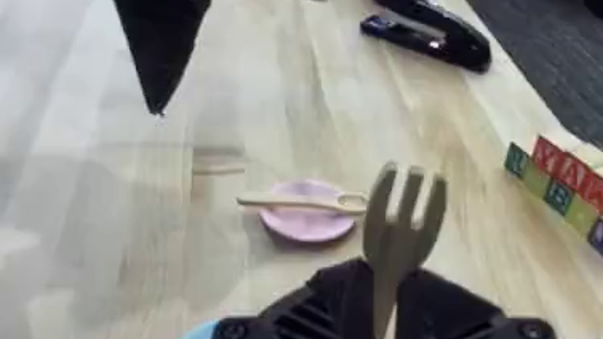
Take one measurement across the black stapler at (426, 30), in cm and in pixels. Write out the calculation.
True span ~ 5.8 cm
Endpoints: (419, 51), (435, 6)
Apparent span = sqrt((435 - 419)**2 + (51 - 6)**2) = 48 px
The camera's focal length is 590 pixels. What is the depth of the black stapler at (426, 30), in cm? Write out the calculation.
Distance = focal length * true span / apparent span = 590 * 5.8 / 48 = 71.3 cm
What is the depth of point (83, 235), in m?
0.448
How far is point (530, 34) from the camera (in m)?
3.111
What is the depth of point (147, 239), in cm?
45.5
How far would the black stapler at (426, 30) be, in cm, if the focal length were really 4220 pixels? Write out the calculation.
Distance = focal length * true span / apparent span = 4220 * 5.8 / 48 = 509.9 cm
